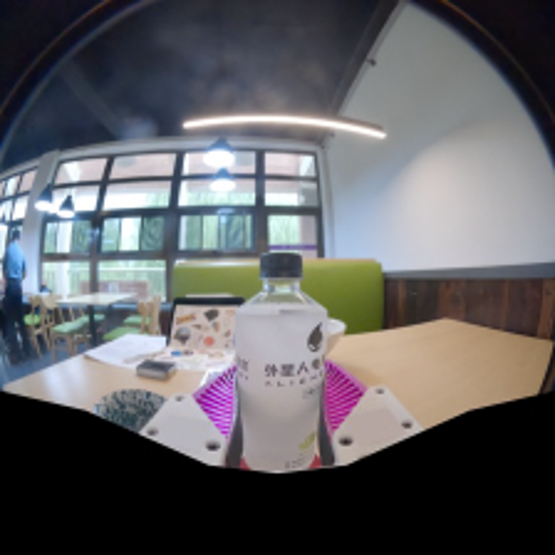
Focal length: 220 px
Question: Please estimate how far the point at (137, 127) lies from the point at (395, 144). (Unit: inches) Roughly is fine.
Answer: ~133 inches

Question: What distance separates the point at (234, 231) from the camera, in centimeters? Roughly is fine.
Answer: Around 306 centimeters.

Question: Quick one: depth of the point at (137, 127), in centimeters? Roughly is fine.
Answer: It's roughly 209 centimeters from the lens.

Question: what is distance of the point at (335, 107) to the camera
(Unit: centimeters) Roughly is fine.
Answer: The camera is 207 centimeters from the point at (335, 107).

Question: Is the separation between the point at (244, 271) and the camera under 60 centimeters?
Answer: No

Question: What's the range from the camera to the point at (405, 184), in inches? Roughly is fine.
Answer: Roughly 52 inches from the viewpoint.

